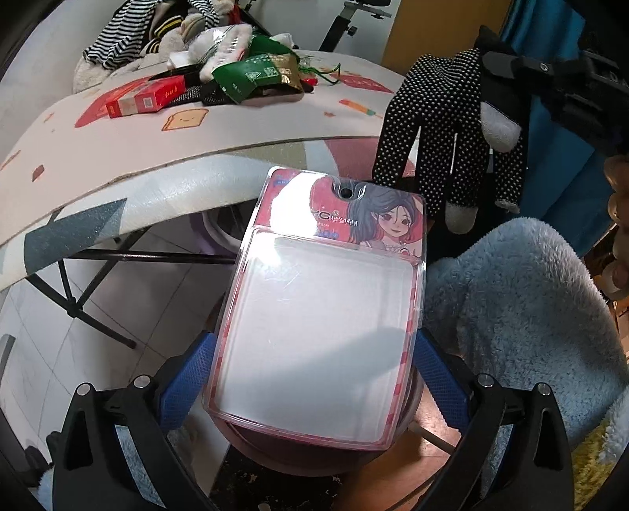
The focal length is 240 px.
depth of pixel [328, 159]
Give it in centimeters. about 17.1 centimeters
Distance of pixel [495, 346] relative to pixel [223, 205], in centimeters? about 27.1 centimeters
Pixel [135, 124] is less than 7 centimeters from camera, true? no
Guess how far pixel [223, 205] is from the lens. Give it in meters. about 0.142 meters
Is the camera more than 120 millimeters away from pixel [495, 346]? yes
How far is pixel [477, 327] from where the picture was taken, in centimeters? about 21.4 centimeters
